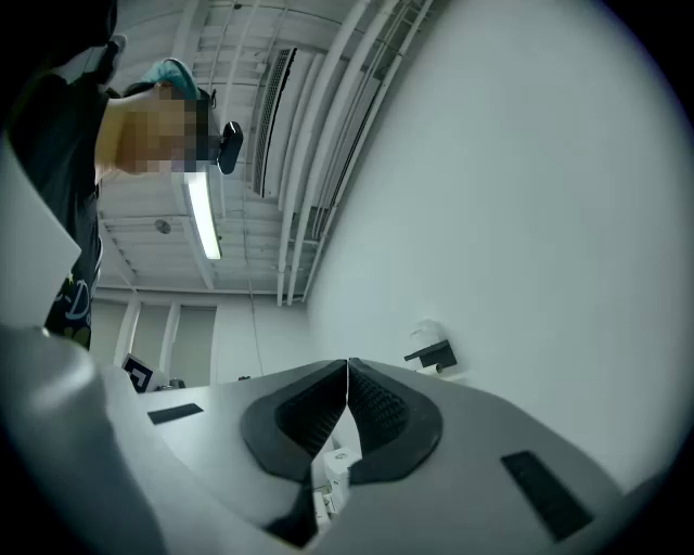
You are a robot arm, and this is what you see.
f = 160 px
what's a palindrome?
It's a word or phrase that reads the same forwards and backwards, like "level".

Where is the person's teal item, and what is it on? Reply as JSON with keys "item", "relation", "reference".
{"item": "teal headwear", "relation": "on", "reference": "person's head"}

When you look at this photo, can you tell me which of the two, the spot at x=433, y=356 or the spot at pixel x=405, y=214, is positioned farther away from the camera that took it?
spot at pixel x=405, y=214

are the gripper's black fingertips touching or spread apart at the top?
touching at the tips

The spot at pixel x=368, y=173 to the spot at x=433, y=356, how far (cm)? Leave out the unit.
126.4

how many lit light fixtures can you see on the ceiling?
just one

